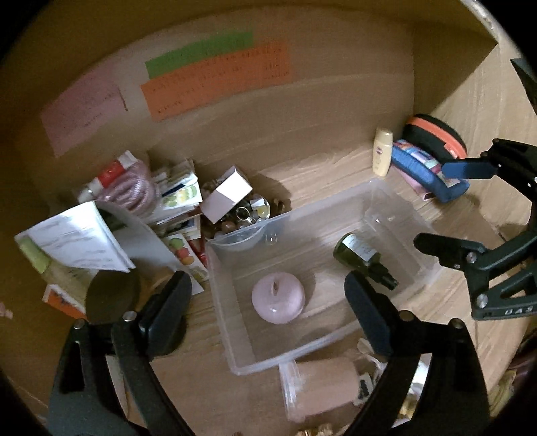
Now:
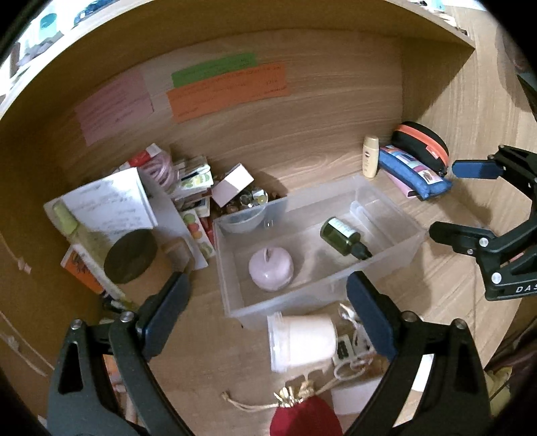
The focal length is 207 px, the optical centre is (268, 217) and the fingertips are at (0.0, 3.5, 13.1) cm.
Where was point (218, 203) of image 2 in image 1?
[210, 219]
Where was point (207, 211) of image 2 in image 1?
[197, 232]
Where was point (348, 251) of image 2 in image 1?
[367, 274]
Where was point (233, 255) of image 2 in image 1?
[232, 277]
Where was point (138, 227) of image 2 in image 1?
[111, 268]
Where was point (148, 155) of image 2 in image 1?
[121, 167]
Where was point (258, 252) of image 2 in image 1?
[263, 281]
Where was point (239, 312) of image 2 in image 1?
[247, 368]
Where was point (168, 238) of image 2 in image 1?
[153, 270]
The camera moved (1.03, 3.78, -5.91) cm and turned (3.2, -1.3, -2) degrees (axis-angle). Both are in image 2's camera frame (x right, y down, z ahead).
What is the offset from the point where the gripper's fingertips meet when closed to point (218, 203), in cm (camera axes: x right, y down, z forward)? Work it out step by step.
Match in image 1: (210, 219)
Lens distortion: small
Corrected for the turn = (210, 219) rotated by (-3.2, 1.3, 2) degrees = (215, 229)
Parallax in y = 229 - 203 = 26 px
Pixels from centre = 229 - 217 = 12 px
Depth = (focal length * move down - pixels from centre * move ahead) / parallax = (207 * 3.78 - 12 * (-5.91)) / 26 = (782.46 - (-70.92)) / 26 = 853.38 / 26 = 32.8 cm
Right of the camera ≈ -8.2 cm
Down from the camera ≈ -2.3 cm
Offset = (right, down, depth) - fingertips = (-8.2, -2.3, 32.8) - (0.0, 3.5, 13.1) = (-8.2, -5.8, 19.7) cm
Between the fingers? no
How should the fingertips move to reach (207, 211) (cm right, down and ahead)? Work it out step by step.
Match in image 1: (197, 232)
Lens distortion: small
Corrected for the turn = (197, 232) rotated by (-3.2, 1.3, 2) degrees = (201, 241)
Parallax in y = 241 - 211 = 30 px
Pixels from centre = 241 - 217 = 24 px
Depth = (focal length * move down - pixels from centre * move ahead) / parallax = (207 * 3.78 - 24 * (-5.91)) / 30 = (782.46 - (-141.84)) / 30 = 924.3 / 30 = 30.8 cm
Right of the camera ≈ -9.4 cm
Down from the camera ≈ -1.0 cm
Offset = (right, down, depth) - fingertips = (-9.4, -1.0, 30.8) - (0.0, 3.5, 13.1) = (-9.4, -4.5, 17.7) cm
Between the fingers? no
